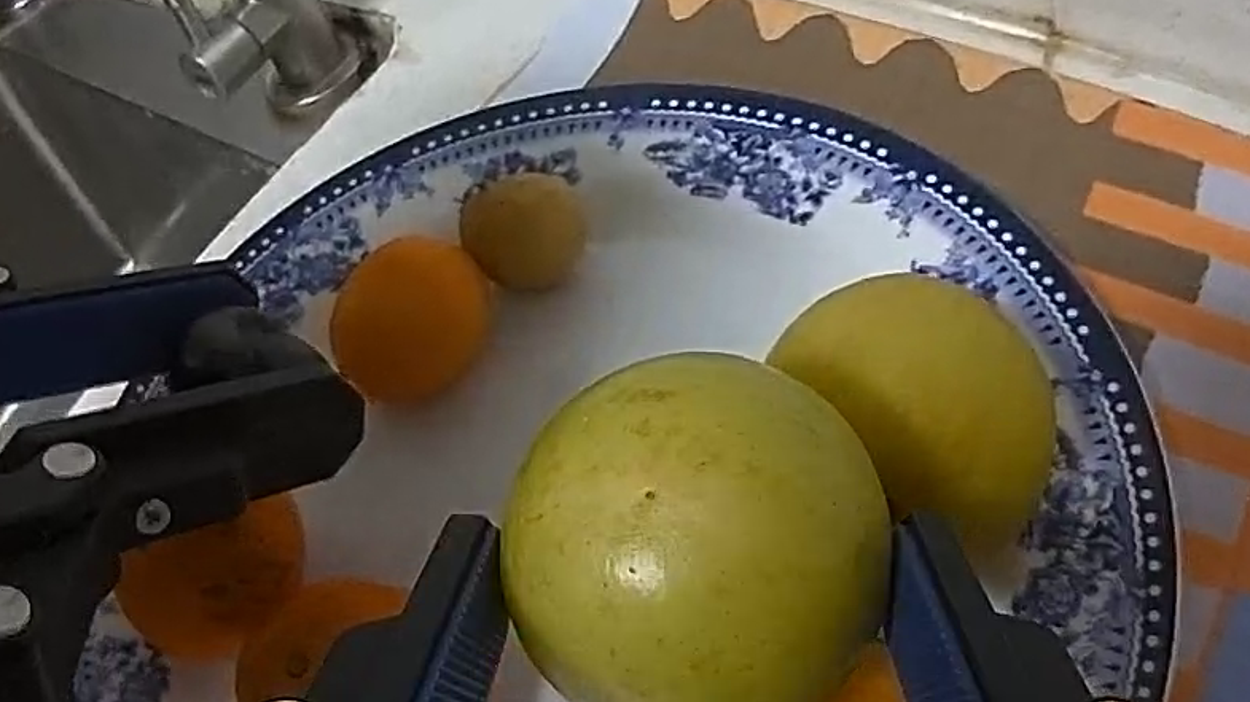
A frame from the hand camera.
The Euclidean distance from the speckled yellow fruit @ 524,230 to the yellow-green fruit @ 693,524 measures 11 cm.
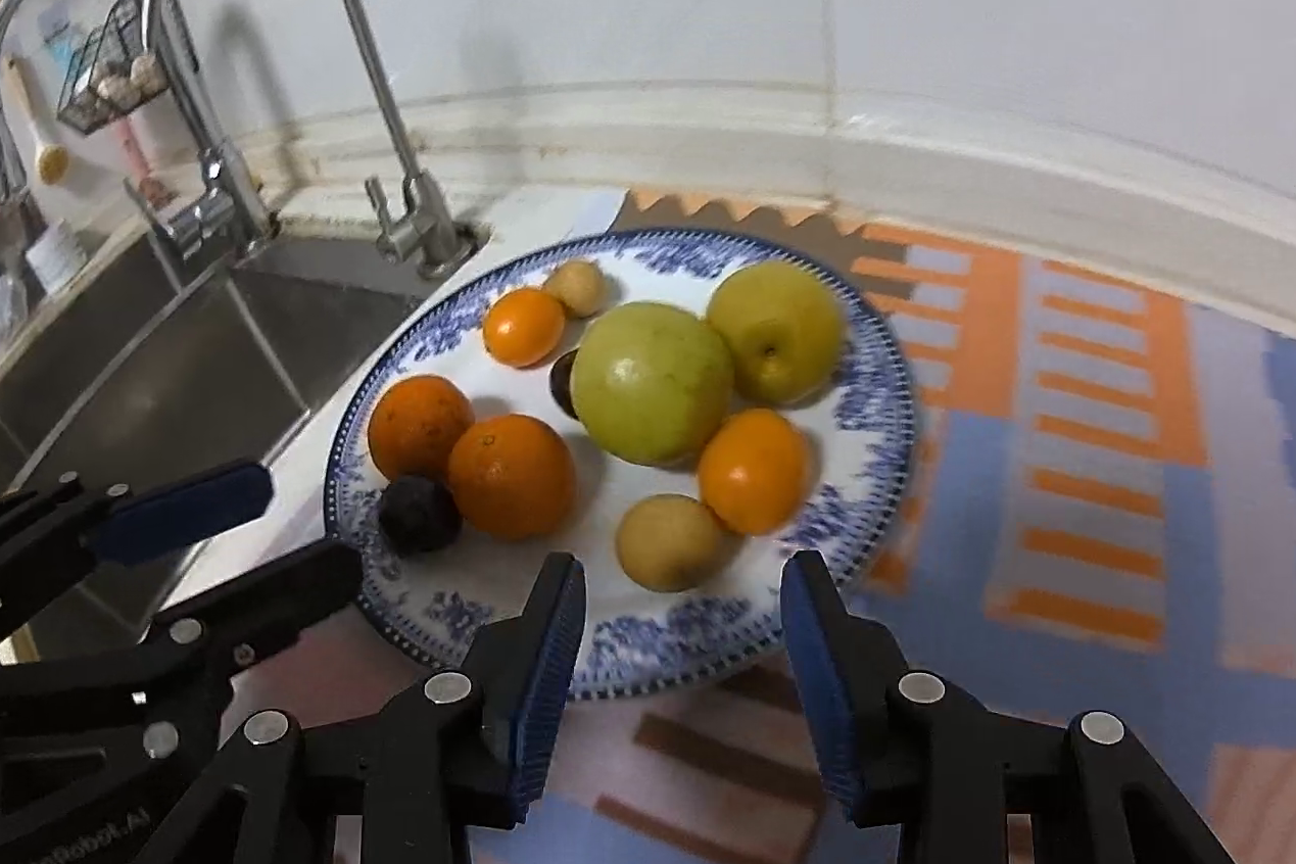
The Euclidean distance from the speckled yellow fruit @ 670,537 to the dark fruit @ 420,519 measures 8 cm.
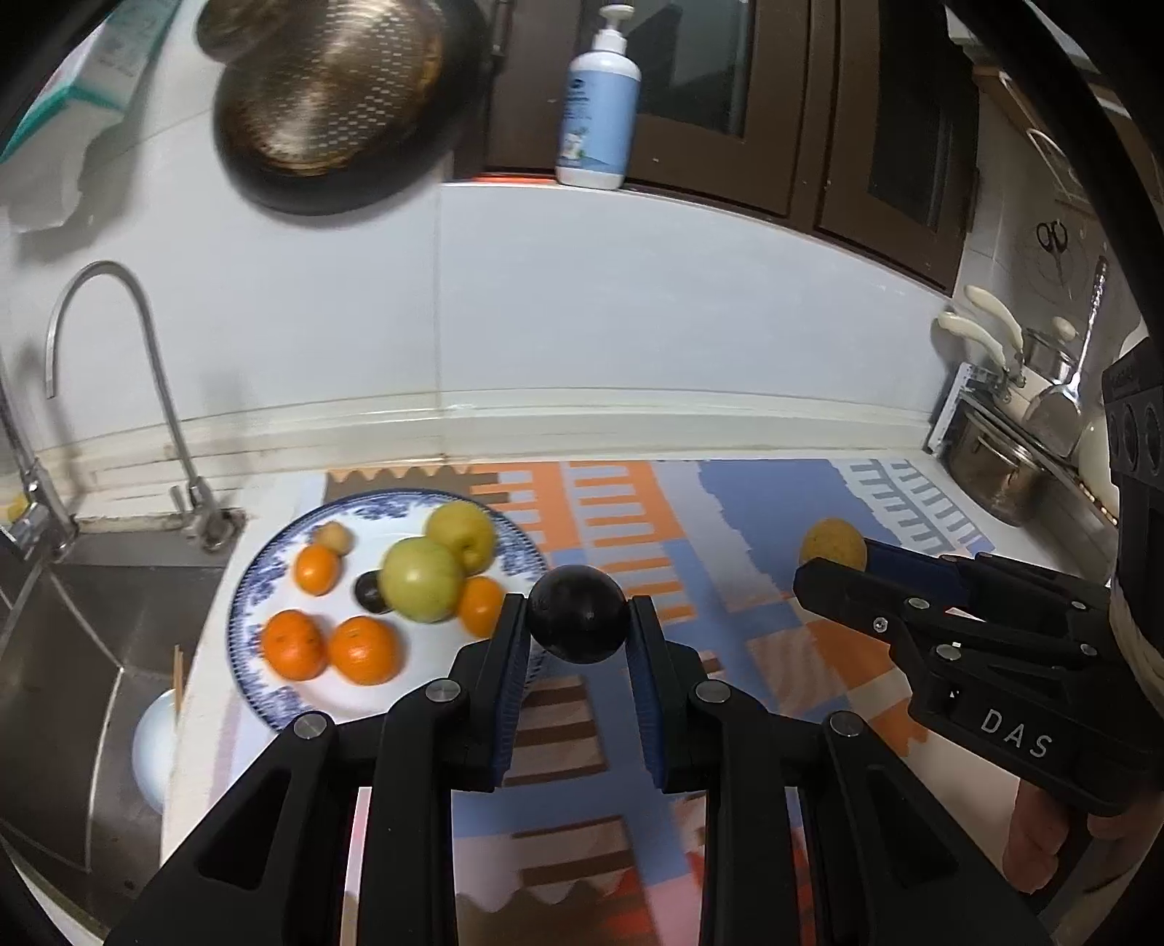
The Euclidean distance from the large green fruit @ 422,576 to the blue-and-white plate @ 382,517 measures 12 cm.
